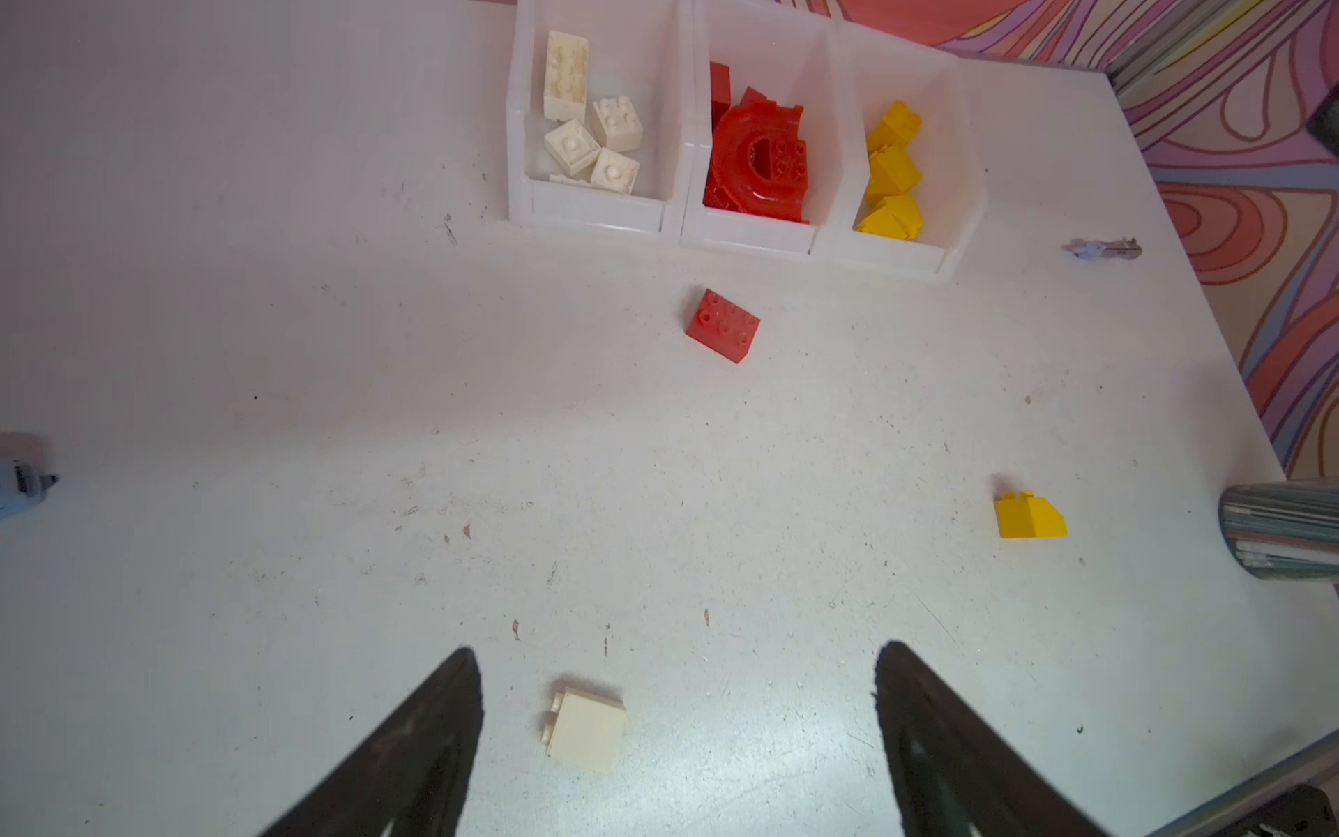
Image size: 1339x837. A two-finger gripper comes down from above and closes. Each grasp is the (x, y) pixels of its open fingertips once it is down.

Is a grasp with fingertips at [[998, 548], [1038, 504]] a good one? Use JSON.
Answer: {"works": true}

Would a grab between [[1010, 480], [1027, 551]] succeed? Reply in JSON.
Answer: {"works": true}

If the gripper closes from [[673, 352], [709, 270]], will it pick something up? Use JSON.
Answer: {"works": false, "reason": "blocked"}

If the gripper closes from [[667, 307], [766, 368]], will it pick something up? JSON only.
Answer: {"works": true}

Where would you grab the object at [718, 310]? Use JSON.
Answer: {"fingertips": [[696, 368], [741, 292]]}

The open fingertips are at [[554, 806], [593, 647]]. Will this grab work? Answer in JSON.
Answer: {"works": true}

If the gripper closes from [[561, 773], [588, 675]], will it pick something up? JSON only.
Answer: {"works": true}

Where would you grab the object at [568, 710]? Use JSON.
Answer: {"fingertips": [[565, 780], [598, 672]]}

